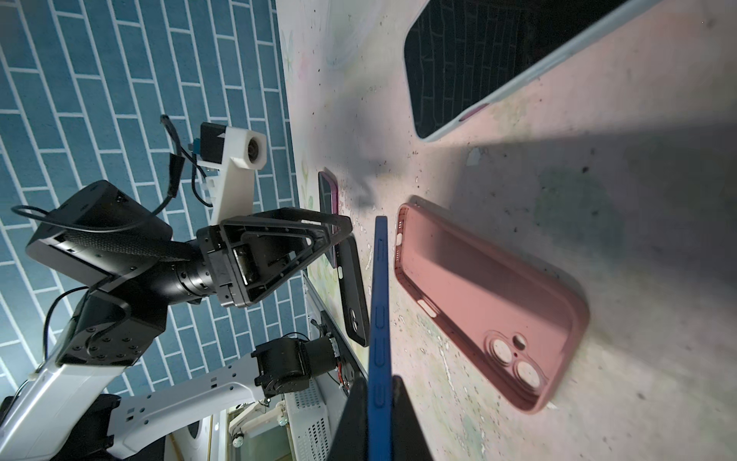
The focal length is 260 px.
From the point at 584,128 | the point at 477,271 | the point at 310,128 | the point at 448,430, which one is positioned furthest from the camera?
the point at 310,128

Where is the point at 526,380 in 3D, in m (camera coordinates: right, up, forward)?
(0.089, -0.076, 0.153)

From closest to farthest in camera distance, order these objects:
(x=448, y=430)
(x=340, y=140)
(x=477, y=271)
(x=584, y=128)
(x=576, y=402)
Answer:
(x=584, y=128)
(x=576, y=402)
(x=477, y=271)
(x=448, y=430)
(x=340, y=140)

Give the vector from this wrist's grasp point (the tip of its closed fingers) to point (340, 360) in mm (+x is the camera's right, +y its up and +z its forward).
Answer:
(-63, -160, 397)

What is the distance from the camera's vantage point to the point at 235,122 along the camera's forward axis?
0.615m

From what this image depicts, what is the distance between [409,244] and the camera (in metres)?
0.237

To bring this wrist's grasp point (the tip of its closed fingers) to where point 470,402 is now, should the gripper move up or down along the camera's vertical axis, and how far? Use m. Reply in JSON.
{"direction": "down", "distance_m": 0.066}

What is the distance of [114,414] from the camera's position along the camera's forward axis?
0.350 meters

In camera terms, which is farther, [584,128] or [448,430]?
[448,430]

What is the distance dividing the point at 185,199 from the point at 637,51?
740 mm

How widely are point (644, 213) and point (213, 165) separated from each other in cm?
26.5

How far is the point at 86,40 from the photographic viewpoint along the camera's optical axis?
48.0cm

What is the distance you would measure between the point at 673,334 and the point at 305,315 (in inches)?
32.45

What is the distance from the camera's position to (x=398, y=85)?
0.709ft

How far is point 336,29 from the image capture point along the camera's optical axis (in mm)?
304

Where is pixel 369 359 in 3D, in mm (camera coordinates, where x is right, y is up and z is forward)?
(-2, -35, 82)

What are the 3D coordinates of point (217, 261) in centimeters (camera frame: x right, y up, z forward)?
(-11.5, -1.4, 18.9)

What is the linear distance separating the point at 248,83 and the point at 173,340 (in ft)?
2.070

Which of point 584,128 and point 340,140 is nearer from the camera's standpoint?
point 584,128

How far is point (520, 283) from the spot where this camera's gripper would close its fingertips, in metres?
0.100

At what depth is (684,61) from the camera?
0.270 feet

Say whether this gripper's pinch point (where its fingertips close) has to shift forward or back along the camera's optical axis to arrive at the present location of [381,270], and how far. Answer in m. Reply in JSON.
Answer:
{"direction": "forward", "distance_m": 0.018}

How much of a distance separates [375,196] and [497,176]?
15.4 centimetres

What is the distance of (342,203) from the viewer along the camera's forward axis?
0.383m

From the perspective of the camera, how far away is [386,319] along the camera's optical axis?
0.304 feet

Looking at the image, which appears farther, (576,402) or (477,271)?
(477,271)

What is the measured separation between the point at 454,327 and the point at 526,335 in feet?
0.192
